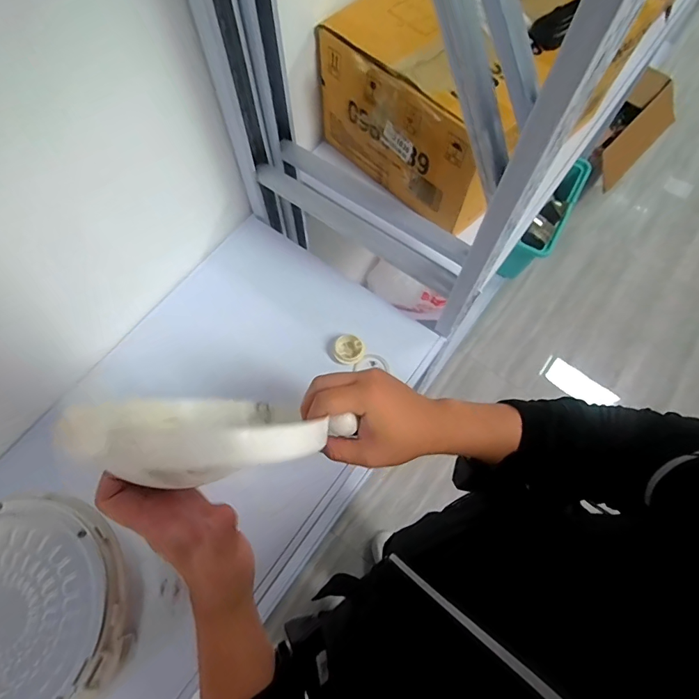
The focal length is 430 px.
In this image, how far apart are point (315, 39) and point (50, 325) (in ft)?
1.992

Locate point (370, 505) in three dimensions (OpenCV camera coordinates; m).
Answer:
(0.069, 0.524, 1.451)

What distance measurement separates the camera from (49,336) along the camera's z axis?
667mm

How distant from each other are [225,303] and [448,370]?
1206 millimetres

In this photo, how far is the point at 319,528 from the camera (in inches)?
56.34

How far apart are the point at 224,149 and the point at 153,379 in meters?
0.388

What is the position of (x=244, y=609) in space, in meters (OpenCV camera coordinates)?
(-0.080, 0.198, 0.328)

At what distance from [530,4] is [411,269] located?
500mm

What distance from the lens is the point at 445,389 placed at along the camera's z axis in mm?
1775

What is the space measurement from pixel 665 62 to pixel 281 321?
2453 millimetres

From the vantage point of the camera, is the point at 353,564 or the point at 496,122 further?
the point at 353,564

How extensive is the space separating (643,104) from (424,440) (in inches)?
86.94

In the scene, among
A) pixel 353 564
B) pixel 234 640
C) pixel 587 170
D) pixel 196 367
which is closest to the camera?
pixel 234 640

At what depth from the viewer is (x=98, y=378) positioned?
703 millimetres

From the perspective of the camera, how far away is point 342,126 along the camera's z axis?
0.744 m

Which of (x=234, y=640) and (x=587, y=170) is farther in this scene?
(x=587, y=170)

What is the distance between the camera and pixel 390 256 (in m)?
0.621

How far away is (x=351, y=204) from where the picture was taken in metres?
0.652

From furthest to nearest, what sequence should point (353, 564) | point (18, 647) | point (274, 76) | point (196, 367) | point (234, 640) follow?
1. point (353, 564)
2. point (196, 367)
3. point (274, 76)
4. point (18, 647)
5. point (234, 640)

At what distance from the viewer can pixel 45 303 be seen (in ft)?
2.156

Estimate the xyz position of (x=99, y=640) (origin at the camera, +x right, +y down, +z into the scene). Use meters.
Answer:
(-0.211, 0.246, 0.363)

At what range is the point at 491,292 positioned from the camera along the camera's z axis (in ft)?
5.643
